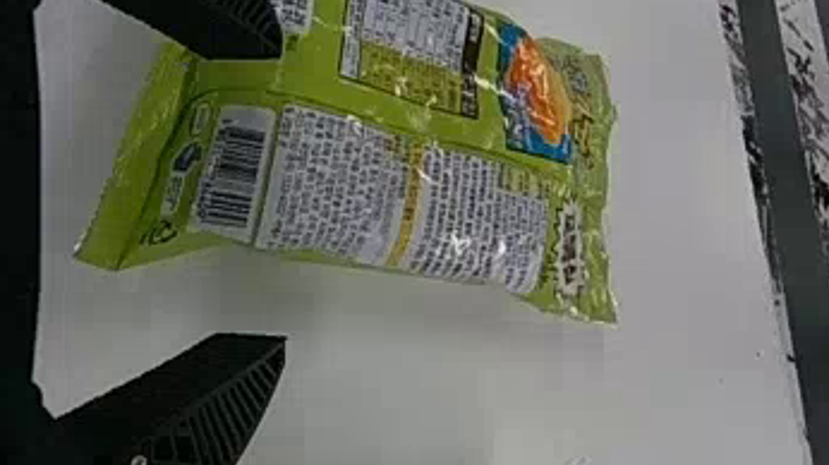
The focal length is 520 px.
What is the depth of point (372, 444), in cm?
22.7
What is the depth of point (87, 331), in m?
0.186
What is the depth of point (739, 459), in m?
0.344
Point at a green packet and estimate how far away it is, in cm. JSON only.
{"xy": [394, 152], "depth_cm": 20.9}
